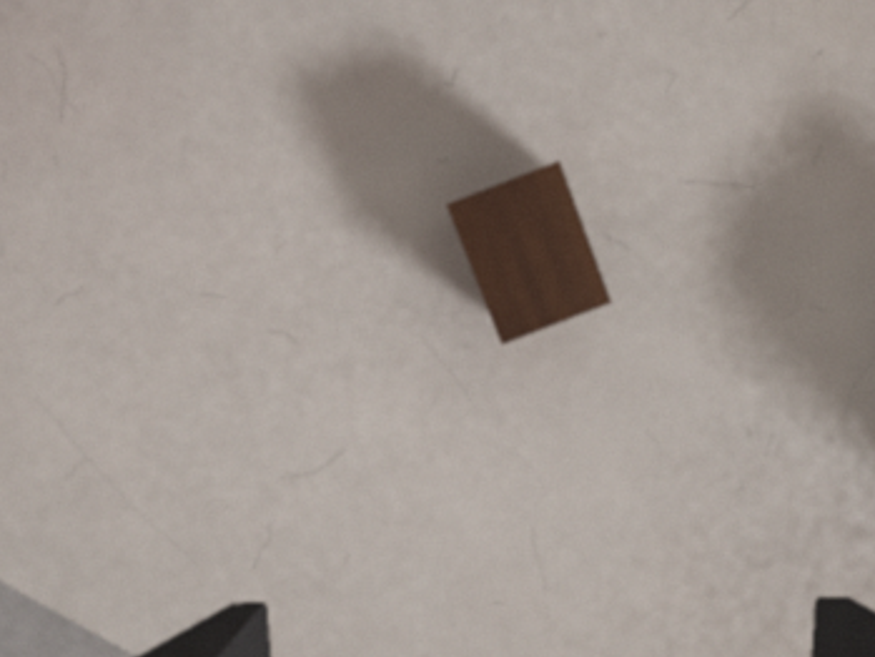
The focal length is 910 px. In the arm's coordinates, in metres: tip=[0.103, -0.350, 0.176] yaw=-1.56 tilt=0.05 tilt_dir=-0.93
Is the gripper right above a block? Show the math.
Block: pixel (530, 252)
Going straight down, the gripper lands at: (519, 405)
Offset right in the image ≈ 0.003 m
Offset up in the image ≈ 0.051 m
Image right, in the arm's axes = (cos(yaw), sin(yaw)) = (cos(-1.56), sin(-1.56)) = (0.011, -1.000)
Image up, in the arm's axes = (-sin(yaw), cos(yaw)) = (1.000, 0.011)
Move = offset right · image right + offset up · image up = 0.003 · (0.011, -1.000) + 0.051 · (1.000, 0.011) = (0.051, -0.002) m
Target = tip + move = (0.103, -0.350) + (0.051, -0.002) = (0.154, -0.352) m
Length of the move = √(0.051² + (-0.002)²) = 0.051 m
Lined up (within 0.02 m)? 0.051 ≥ 0.02, so no
